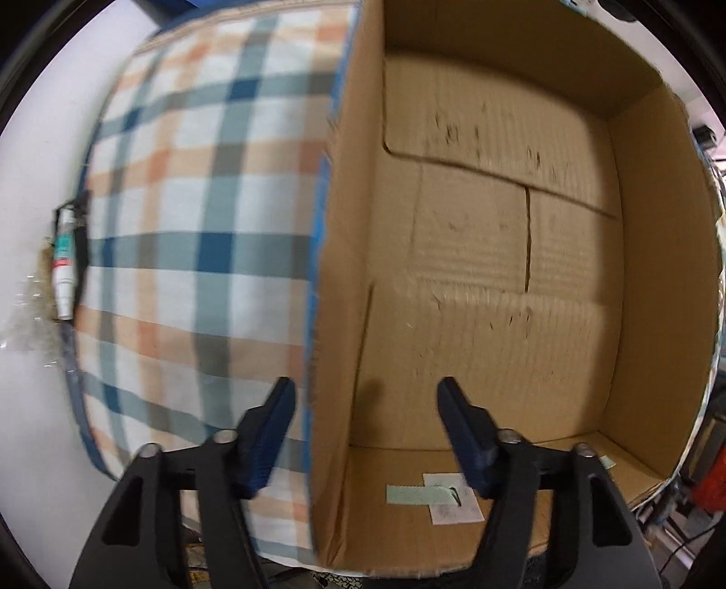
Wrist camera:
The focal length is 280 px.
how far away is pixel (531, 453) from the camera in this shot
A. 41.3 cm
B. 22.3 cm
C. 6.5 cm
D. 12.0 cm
C
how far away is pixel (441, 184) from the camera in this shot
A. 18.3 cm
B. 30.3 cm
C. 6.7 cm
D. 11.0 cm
A
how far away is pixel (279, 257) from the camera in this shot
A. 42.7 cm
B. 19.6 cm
B
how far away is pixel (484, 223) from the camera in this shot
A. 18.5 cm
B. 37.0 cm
A
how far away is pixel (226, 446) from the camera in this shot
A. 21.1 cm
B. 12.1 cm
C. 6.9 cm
C
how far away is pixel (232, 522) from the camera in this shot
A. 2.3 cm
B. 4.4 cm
B
